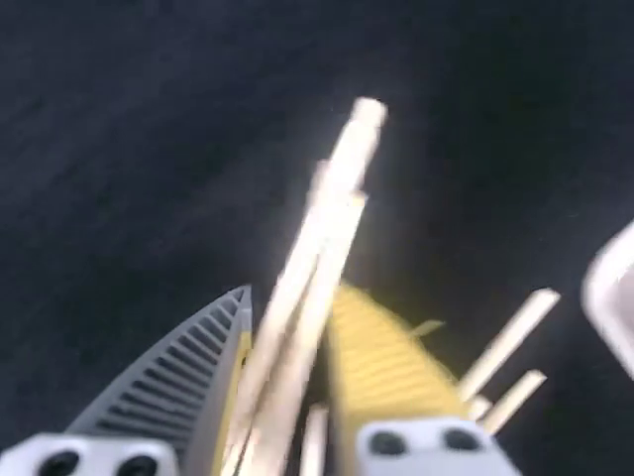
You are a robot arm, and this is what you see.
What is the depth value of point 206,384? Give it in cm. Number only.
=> 9.4
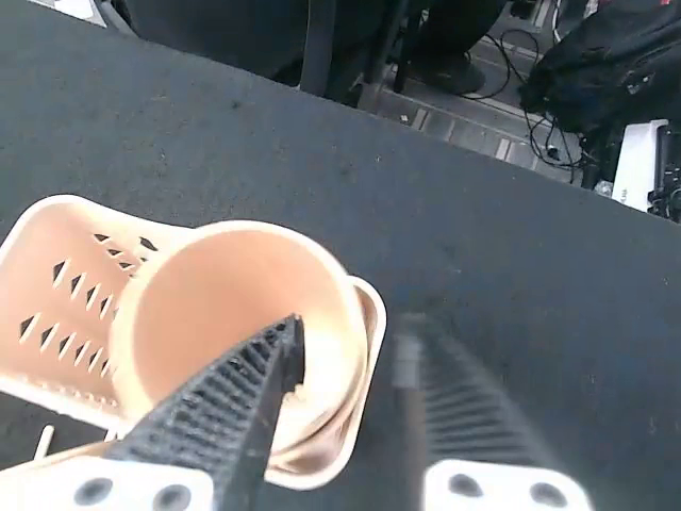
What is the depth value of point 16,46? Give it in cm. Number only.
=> 41.3
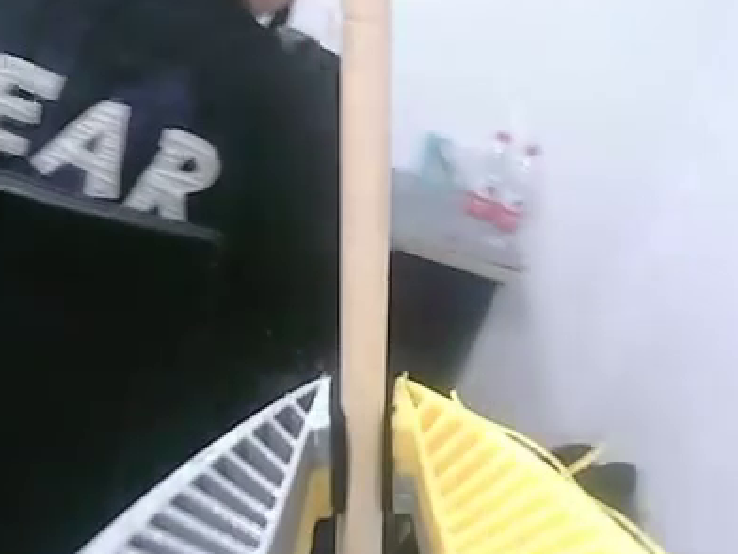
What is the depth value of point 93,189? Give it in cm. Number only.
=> 60.4
